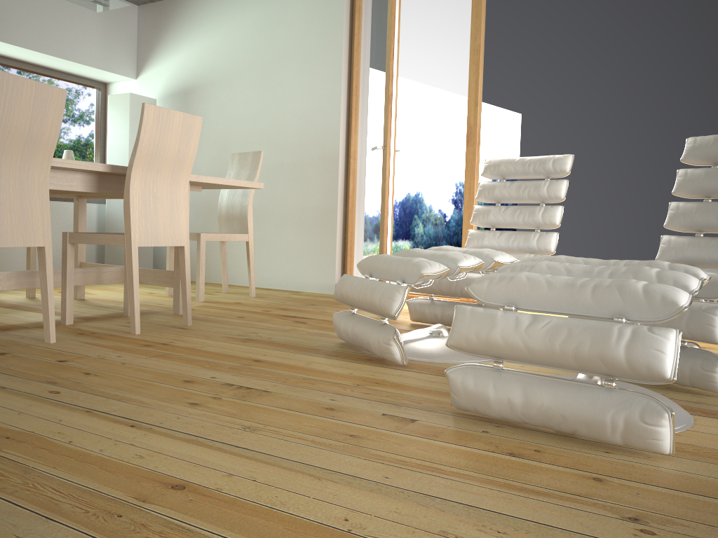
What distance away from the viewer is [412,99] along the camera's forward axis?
2470 centimetres

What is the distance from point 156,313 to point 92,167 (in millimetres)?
962

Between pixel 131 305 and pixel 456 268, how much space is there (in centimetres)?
144

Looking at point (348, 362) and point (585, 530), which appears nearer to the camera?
point (585, 530)

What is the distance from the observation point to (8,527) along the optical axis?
100 cm

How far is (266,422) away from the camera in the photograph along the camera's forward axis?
5.19ft

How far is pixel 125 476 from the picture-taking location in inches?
48.2

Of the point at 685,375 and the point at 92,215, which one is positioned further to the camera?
the point at 92,215

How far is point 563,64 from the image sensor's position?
13.0 ft

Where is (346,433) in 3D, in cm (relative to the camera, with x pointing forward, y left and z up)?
(152, 3, -45)

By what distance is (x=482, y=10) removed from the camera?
419 cm

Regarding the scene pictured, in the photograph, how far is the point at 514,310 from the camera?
1674 mm

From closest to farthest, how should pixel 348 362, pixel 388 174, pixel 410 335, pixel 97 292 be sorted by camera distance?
pixel 348 362 → pixel 410 335 → pixel 388 174 → pixel 97 292

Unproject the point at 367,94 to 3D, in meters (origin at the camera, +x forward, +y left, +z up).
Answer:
(4.28, -0.06, 1.07)

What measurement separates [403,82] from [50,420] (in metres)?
23.9

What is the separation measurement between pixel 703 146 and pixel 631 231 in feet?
3.67

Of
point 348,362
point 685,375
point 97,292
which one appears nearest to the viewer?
point 685,375

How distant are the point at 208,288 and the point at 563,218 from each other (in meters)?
2.63

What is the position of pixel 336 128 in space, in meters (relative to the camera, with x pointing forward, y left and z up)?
(4.62, 0.17, 0.91)

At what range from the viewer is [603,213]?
3852 millimetres

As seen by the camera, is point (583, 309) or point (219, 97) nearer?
point (583, 309)

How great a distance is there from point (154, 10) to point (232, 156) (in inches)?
77.8

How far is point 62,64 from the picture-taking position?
517cm
